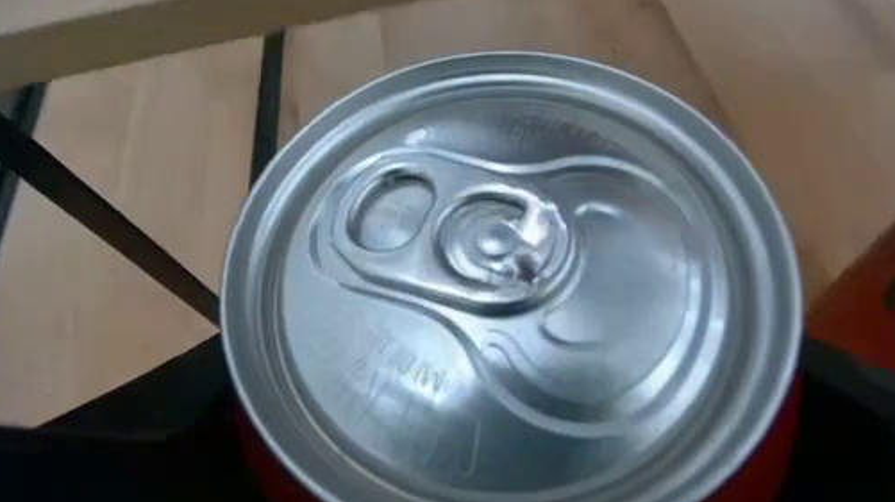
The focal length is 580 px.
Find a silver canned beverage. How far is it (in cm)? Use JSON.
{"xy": [513, 284], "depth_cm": 6.7}
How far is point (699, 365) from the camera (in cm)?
6.2
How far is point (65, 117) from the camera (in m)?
0.32
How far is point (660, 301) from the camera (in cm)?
6.5
